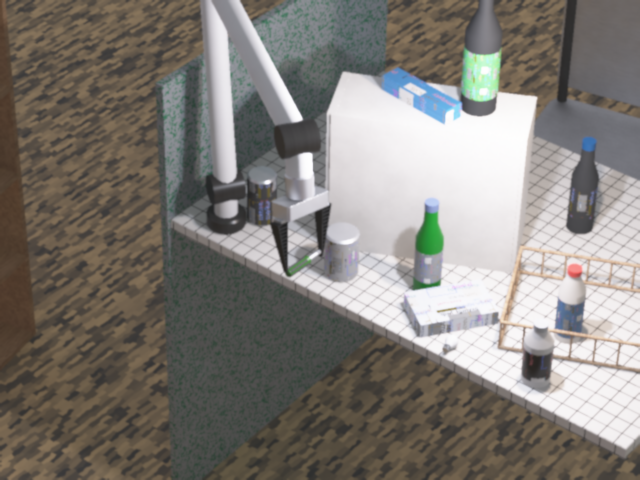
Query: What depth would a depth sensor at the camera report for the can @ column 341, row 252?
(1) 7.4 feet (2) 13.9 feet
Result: (2) 13.9 feet
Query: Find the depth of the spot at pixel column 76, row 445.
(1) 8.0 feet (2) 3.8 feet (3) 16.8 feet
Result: (3) 16.8 feet
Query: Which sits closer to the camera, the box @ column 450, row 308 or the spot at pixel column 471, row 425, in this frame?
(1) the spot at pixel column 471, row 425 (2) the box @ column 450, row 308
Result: (2) the box @ column 450, row 308
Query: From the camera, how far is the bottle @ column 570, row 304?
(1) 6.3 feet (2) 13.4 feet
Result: (2) 13.4 feet
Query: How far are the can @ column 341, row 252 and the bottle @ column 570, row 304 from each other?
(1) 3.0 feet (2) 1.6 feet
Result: (2) 1.6 feet
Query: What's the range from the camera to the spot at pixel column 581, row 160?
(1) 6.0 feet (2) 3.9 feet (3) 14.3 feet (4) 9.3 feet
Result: (3) 14.3 feet
